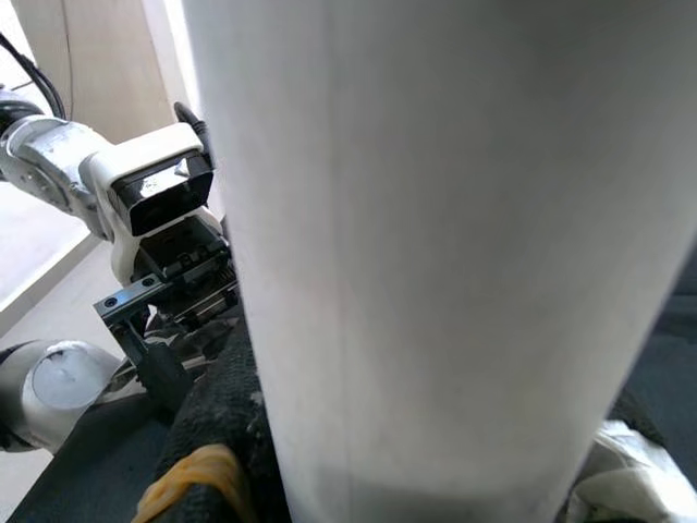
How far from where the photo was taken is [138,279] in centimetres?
21.5

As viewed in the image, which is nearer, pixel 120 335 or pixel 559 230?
pixel 559 230

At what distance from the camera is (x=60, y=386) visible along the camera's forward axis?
33.3cm

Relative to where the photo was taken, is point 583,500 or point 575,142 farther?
point 583,500

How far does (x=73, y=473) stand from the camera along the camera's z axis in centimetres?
19.8

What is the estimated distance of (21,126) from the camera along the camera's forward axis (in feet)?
0.95

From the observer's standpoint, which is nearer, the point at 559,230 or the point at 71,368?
the point at 559,230

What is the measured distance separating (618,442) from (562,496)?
0.01 metres

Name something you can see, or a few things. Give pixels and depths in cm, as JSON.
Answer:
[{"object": "leg", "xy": [459, 252], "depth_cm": 4.5}]

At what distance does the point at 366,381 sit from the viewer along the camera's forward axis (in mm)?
55

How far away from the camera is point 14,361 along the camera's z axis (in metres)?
0.34

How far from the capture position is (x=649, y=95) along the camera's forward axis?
0.124 feet

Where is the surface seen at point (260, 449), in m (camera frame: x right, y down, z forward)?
(-0.013, 0.028, 0.063)

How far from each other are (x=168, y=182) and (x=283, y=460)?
0.497 feet

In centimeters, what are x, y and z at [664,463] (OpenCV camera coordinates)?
(4.4, 2.9, 6.1)

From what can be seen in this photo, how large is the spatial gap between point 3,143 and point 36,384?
0.576ft

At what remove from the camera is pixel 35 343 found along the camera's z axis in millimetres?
358

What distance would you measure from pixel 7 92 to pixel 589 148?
410 millimetres
